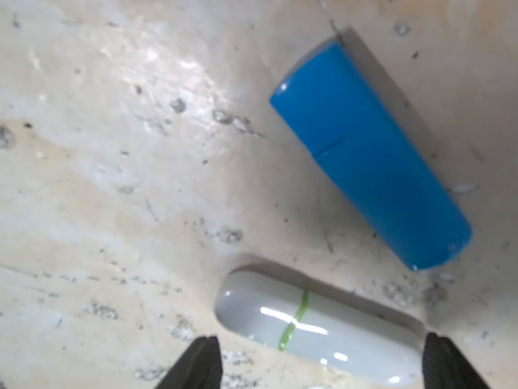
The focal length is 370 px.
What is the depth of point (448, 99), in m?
0.07
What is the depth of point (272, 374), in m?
0.12
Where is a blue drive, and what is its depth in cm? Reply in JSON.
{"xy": [324, 101], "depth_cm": 6.8}
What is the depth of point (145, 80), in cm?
7.6
